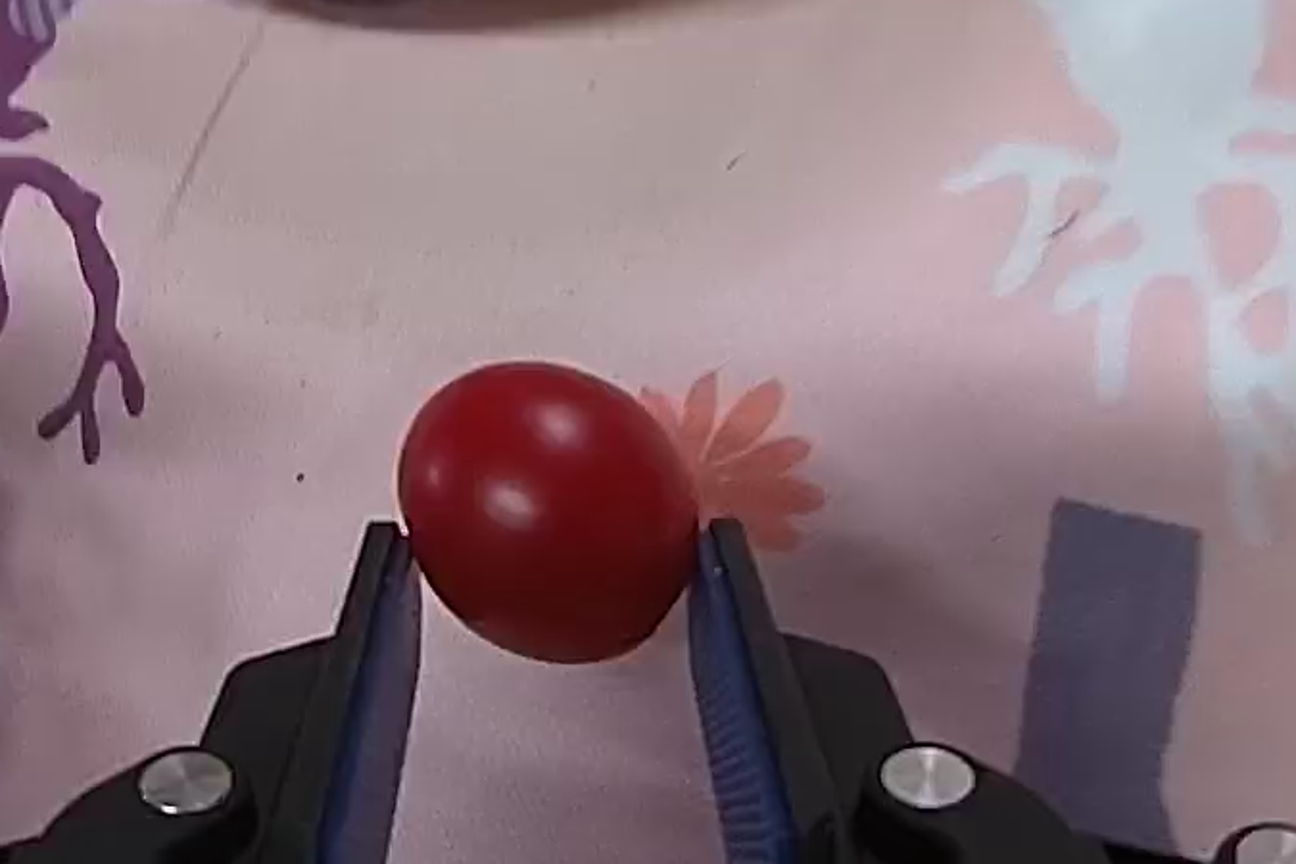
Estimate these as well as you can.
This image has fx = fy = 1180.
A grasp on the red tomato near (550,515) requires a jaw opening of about 3 centimeters.
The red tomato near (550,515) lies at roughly 11 centimeters from the camera.
